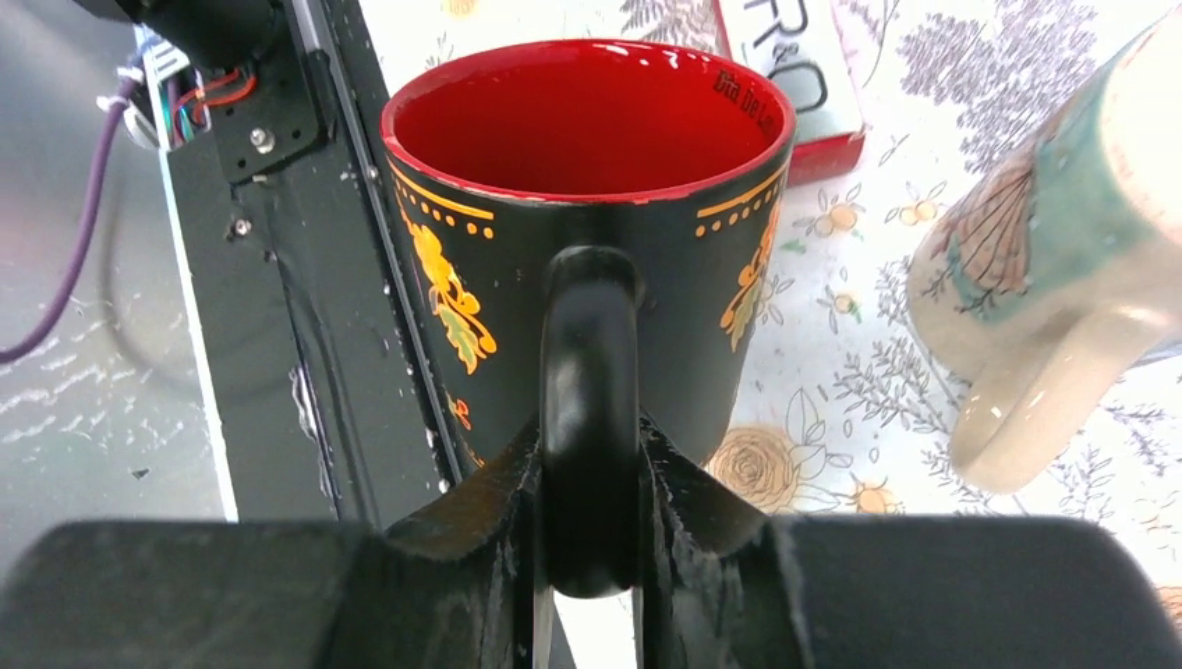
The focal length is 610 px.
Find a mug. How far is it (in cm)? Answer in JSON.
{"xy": [588, 156], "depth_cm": 21.0}
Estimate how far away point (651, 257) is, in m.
0.126
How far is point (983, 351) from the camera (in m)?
0.229
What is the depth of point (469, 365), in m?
0.156
